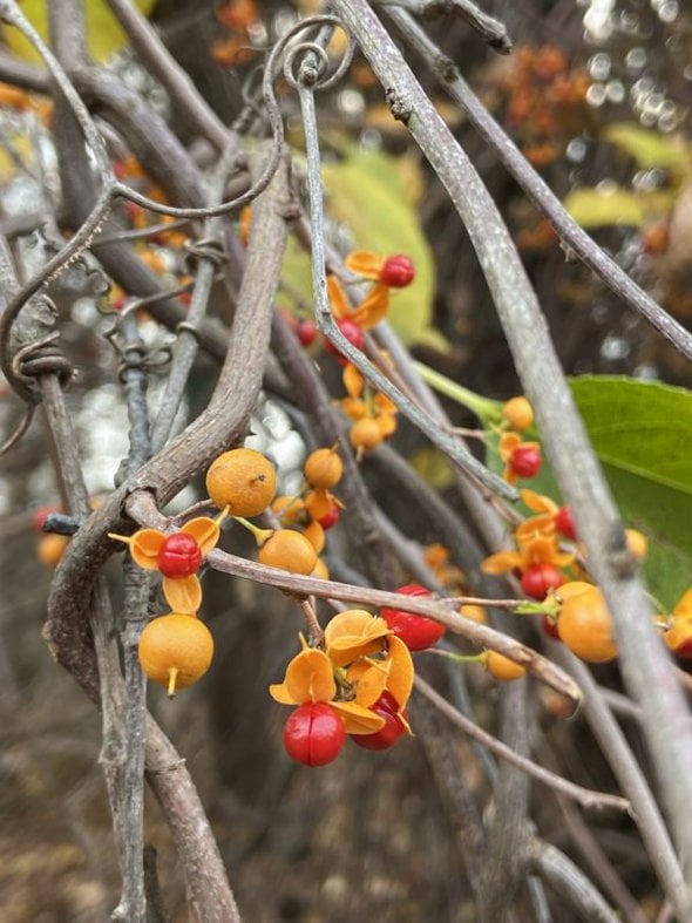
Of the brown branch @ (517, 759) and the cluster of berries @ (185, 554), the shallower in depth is the cluster of berries.
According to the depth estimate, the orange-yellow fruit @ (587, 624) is 15.6 centimetres from the camera.
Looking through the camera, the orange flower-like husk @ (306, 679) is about 14.8 centimetres away.
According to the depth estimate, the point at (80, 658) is 15.4 centimetres from the camera.
